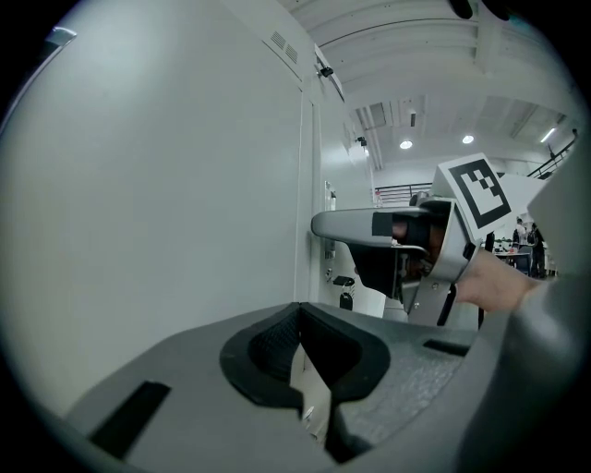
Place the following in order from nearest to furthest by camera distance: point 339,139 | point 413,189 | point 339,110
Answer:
point 339,139 → point 339,110 → point 413,189

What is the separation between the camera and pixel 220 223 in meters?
0.07

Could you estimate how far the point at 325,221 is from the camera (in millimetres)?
136

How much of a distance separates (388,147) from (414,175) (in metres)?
1.69

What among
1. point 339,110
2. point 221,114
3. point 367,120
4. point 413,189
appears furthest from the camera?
point 413,189

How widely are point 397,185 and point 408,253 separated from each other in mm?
7081

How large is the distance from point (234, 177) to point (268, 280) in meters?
0.08

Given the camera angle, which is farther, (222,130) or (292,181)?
(292,181)

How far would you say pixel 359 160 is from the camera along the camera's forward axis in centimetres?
46.3

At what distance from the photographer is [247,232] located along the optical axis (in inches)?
3.55

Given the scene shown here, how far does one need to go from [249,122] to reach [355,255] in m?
0.17

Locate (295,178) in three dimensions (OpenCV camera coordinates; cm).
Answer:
(-0.2, -5.8, 13.8)

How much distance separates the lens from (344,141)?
1.042 feet

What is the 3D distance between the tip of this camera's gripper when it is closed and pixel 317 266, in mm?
64

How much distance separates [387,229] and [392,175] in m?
7.29

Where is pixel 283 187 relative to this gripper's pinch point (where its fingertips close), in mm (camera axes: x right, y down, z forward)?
(-20, -97, 13)

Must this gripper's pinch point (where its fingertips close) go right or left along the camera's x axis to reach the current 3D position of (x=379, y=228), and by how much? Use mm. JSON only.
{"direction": "right", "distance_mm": 61}

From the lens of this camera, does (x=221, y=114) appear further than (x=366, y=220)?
No

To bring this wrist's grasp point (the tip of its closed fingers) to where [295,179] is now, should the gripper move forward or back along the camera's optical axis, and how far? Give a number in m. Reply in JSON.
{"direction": "forward", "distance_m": 0.029}

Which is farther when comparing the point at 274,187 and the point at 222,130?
the point at 274,187

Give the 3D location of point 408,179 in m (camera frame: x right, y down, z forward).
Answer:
(4.899, -2.454, 4.925)

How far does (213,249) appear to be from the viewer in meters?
0.07

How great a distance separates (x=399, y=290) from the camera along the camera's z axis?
0.432 feet

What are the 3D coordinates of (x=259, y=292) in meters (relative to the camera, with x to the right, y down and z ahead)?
(-0.028, 0.042, 0.098)

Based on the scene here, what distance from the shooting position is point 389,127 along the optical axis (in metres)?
3.65

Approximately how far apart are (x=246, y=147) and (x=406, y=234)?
0.14 meters

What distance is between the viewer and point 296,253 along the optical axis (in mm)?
140
